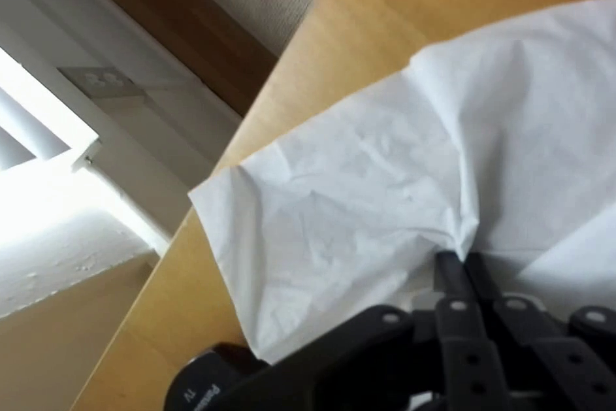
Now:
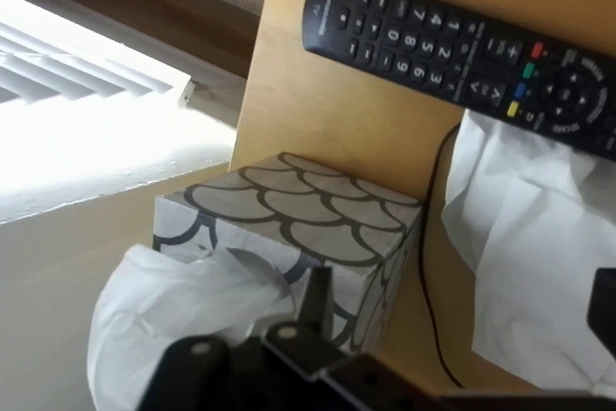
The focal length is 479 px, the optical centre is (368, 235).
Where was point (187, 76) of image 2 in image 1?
[93, 135]
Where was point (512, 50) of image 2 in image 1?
out of view
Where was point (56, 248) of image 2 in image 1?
out of view
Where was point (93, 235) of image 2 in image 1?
out of view
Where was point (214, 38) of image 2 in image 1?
[172, 20]
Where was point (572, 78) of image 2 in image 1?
out of view
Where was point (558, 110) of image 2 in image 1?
out of view
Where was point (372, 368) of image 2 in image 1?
on the gripper
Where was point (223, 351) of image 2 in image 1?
on the gripper
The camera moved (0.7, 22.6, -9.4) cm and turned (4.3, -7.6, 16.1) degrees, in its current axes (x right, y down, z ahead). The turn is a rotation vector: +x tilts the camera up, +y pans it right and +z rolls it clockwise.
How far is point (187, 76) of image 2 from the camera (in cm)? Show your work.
In image 1: (93, 135)
Lens distortion: small
With the camera's turn undone = (93, 135) rotated by (-4.3, 7.6, -16.1) degrees = (162, 242)
Parallax in y = 242 - 76 = 166 px
Pixels from centre = 242 - 235 = 7 px
Depth = (focal length * move down - pixels from centre * move ahead) / parallax = (479 * 22.6 - 7 * (-9.4)) / 166 = (10825.4 - (-65.8)) / 166 = 10891.2 / 166 = 65.6 cm
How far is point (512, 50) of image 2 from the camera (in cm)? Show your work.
In image 1: out of view, so can't triangulate
Estimated depth ≈ 26.3 cm
